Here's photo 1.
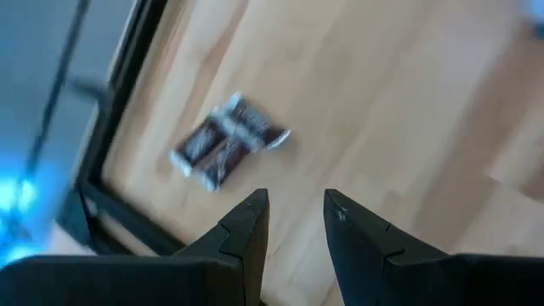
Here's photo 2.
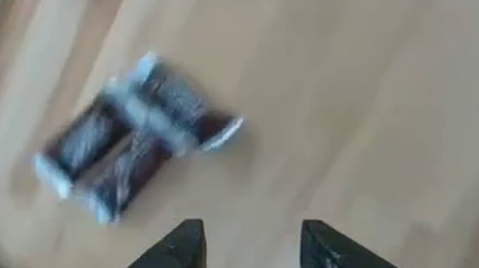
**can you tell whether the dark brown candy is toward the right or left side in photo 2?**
Left.

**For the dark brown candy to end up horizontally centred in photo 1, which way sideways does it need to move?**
Right.

